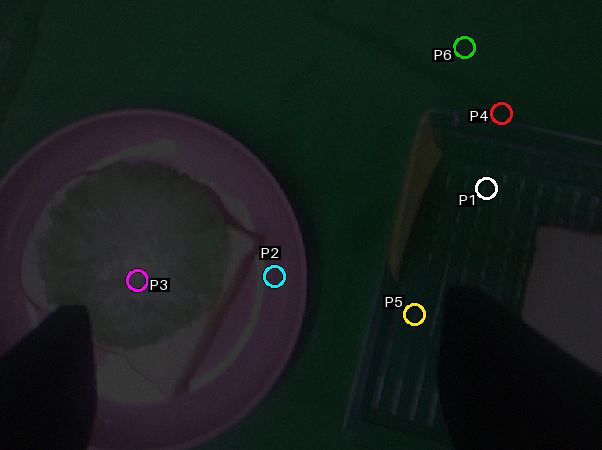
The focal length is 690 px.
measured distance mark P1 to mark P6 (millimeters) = 96
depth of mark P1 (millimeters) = 443
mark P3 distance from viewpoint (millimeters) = 417
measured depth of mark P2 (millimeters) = 432
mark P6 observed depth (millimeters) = 455
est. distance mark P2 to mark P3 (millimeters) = 84
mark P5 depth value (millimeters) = 436
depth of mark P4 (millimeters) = 448
